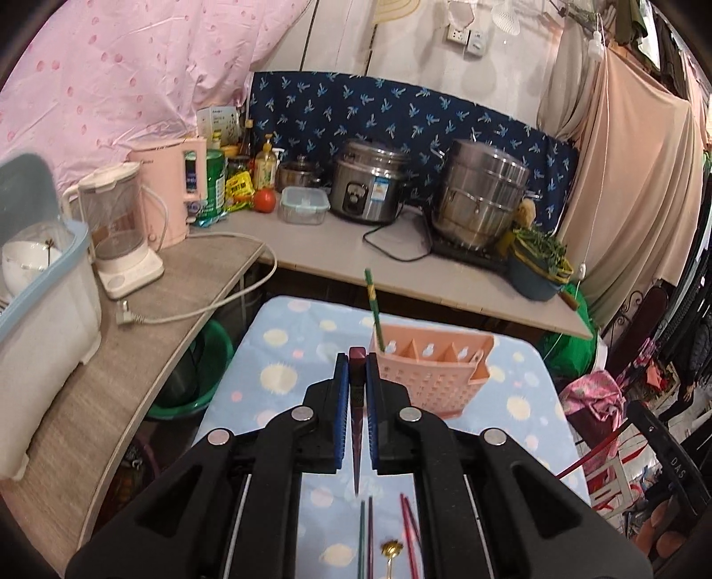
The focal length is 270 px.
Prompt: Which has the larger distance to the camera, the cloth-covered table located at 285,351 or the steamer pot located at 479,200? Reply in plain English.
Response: I think the steamer pot.

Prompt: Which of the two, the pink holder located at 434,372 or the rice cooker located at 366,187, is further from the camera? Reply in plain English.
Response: I think the rice cooker.

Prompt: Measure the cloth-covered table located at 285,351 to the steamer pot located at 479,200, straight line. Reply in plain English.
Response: Straight line: 63.9 cm.

